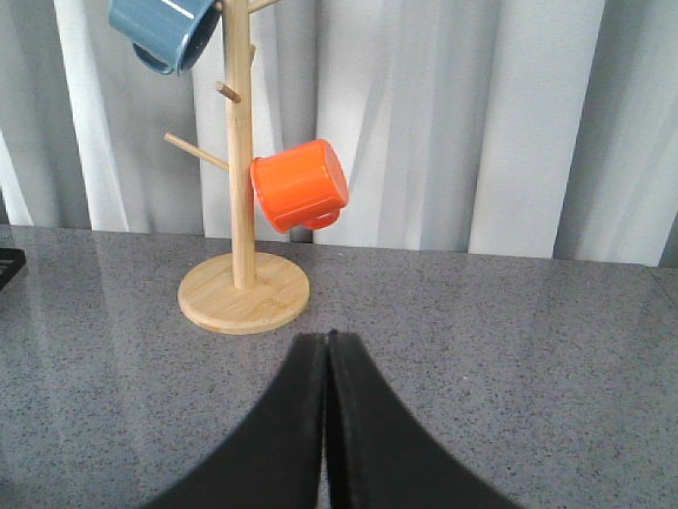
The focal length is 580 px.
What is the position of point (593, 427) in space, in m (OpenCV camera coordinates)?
(0.199, 0.135, 0.467)

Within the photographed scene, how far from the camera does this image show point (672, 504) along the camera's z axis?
0.410 m

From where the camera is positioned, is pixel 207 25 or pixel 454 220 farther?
pixel 454 220

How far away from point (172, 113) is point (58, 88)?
12.5cm

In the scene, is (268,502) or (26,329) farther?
(26,329)

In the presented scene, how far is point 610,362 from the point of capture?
1.752 feet

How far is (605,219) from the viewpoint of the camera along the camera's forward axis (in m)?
0.657

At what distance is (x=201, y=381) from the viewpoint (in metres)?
0.485

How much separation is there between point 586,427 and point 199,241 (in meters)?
0.443

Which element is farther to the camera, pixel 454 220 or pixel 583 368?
pixel 454 220

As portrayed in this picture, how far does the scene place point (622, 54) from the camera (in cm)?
57.0

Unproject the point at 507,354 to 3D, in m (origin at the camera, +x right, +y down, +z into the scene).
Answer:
(0.152, 0.090, 0.535)

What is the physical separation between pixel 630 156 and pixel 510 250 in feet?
0.518

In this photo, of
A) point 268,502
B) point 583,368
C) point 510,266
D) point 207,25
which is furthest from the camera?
point 510,266

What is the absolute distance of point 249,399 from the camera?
18.59 inches

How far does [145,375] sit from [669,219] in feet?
1.878

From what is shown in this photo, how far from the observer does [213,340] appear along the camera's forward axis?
1.742ft

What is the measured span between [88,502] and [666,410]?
0.445 metres

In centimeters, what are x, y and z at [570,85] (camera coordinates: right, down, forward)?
(22.3, -16.4, 56.4)

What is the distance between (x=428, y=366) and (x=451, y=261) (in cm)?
18.1

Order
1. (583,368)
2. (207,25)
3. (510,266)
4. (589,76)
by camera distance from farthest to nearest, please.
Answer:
(510,266) > (589,76) > (583,368) > (207,25)

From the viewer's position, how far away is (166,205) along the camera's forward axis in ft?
2.323

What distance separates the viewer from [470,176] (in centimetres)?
66.3
